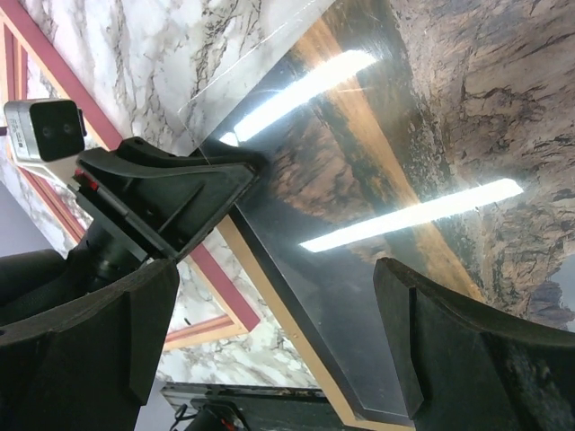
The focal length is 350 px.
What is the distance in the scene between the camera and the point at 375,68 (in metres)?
0.179

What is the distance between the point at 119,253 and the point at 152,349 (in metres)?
0.158

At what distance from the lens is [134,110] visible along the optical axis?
0.336 metres

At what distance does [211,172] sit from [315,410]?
348 millimetres

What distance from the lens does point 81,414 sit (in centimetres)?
7.9

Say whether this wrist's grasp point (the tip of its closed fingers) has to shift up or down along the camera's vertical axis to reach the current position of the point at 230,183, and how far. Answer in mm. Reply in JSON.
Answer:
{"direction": "up", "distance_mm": 42}

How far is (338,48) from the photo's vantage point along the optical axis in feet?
0.608

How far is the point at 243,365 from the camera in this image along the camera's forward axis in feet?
1.622

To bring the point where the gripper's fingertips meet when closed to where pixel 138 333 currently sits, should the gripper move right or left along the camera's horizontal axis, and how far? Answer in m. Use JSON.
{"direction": "left", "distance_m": 0.040}

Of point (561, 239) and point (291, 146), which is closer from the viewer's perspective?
point (561, 239)

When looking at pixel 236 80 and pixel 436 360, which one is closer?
pixel 436 360

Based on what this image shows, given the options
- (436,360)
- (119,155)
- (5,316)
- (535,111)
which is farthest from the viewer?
(119,155)

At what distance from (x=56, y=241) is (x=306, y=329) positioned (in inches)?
27.80

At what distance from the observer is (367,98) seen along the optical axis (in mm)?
189

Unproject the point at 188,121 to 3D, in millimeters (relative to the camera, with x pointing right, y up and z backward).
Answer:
(-86, 81, -297)

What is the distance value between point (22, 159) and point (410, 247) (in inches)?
10.82

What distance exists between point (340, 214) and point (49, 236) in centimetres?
80.6

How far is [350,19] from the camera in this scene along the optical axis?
17.5cm

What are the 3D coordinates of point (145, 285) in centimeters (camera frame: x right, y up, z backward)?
(-4.6, -2.2, -11.3)

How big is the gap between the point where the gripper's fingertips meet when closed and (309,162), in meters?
0.103

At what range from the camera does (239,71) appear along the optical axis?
23.7 centimetres

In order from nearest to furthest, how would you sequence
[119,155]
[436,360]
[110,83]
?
[436,360] → [119,155] → [110,83]

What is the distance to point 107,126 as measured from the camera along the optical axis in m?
0.370

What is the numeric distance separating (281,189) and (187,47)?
0.124 m

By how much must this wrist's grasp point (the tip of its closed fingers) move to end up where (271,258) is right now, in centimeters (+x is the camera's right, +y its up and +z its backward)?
(-1.0, -1.6, -16.1)

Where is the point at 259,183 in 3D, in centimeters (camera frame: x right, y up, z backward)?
(-2.4, 2.6, -27.4)
